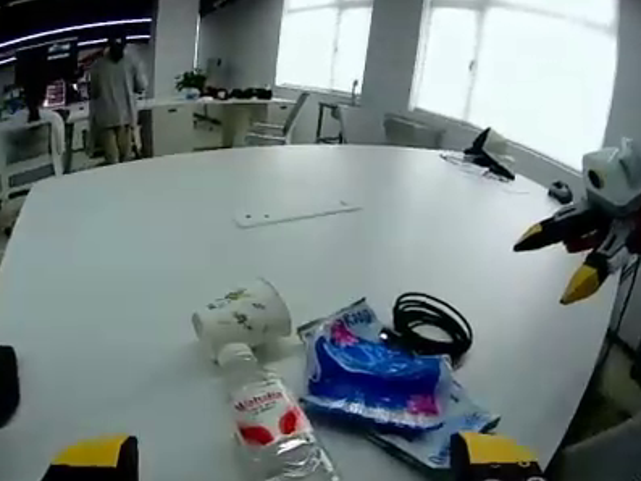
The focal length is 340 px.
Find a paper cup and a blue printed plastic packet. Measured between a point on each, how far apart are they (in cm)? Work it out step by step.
Paper cup: at (249, 315), depth ≈ 32.0 cm
Blue printed plastic packet: at (365, 380), depth ≈ 29.7 cm
Gap across the image ≈ 12.1 cm
Depth gap = 32.0 - 29.7 = 2.3 cm
Total distance = √(gap across the image² + depth gap²) = √(12.1² + 2.3²) = 12.3 cm
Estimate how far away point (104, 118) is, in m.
2.181
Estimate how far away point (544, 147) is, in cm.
187.9
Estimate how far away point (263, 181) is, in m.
0.816
